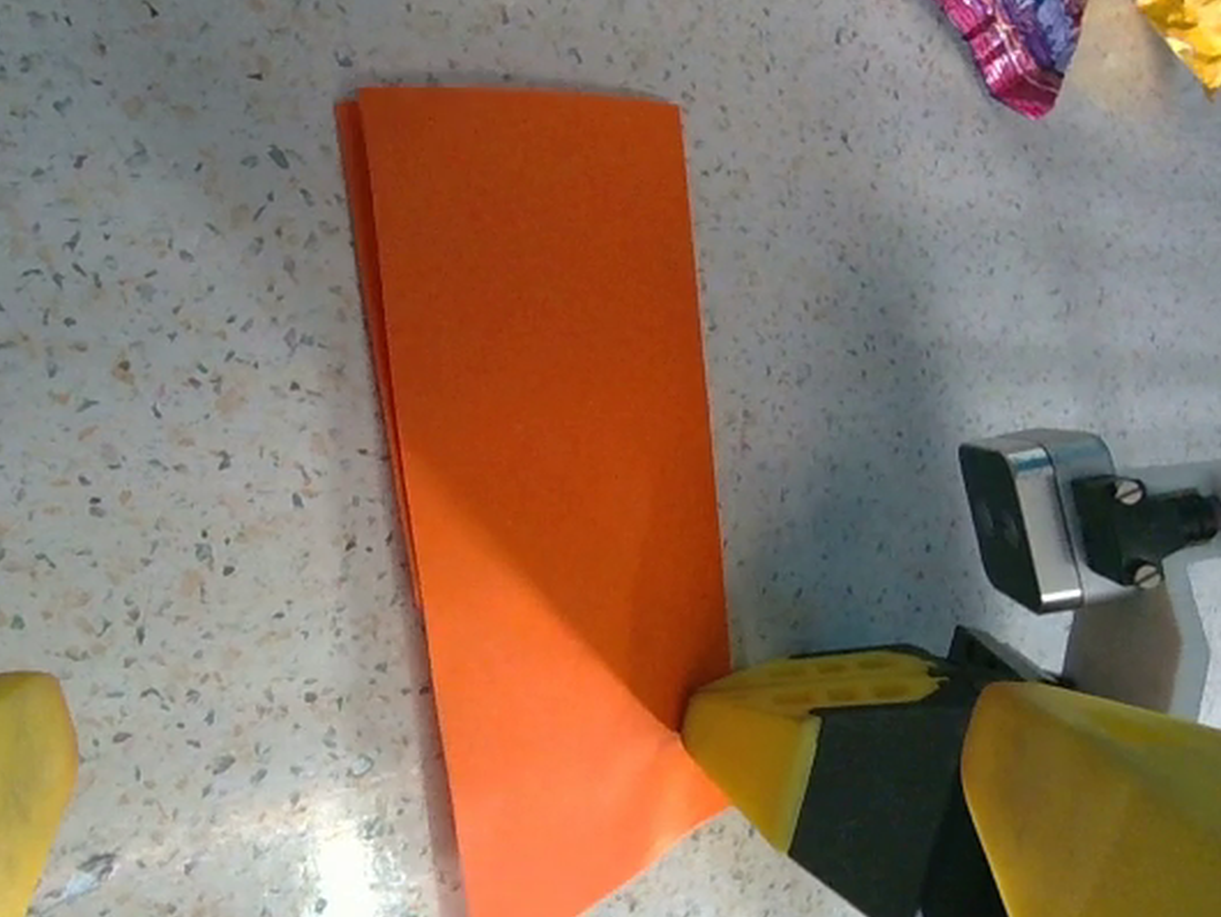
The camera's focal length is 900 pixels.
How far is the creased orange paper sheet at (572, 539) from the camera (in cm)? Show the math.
True size ≈ 20.0 cm
Edges: (504, 90), (625, 878)
Apparent size = sqrt((625 - 504)^2 + (878 - 90)^2) = 797 px
Distance = focal length * true size / apparent size = 900 * 20.0 / 797 = 22.6 cm
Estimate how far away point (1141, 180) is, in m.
0.417
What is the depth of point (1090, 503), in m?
0.207
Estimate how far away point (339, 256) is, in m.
0.187
